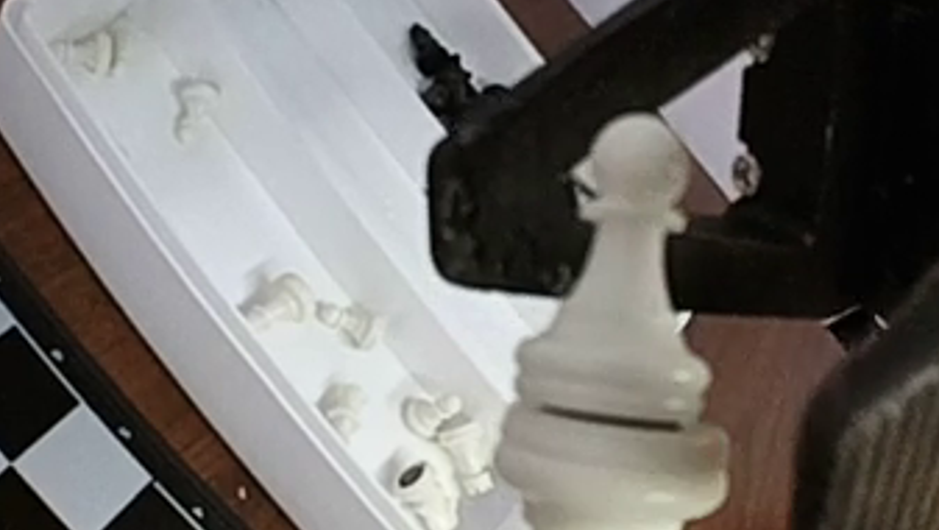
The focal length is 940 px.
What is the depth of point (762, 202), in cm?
13.5
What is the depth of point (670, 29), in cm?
10.1
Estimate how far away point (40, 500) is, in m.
0.230
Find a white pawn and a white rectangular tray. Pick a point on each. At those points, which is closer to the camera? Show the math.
White pawn: at (608, 453), depth ≈ 6.8 cm
White rectangular tray: at (299, 177), depth ≈ 36.4 cm
Compare the depths: 6.8 < 36.4
Answer: white pawn
